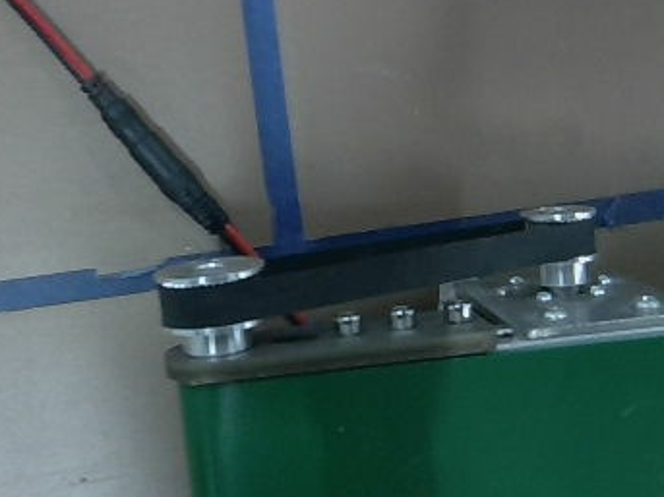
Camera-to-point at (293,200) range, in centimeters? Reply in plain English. 28.5 centimeters.
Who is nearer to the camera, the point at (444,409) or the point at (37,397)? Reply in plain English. The point at (444,409) is closer to the camera.
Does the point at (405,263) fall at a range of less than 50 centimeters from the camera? Yes
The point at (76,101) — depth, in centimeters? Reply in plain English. Roughly 27.4 centimeters.
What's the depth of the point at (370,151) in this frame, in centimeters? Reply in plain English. It's roughly 28.6 centimeters from the lens.
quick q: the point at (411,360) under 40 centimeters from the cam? Yes
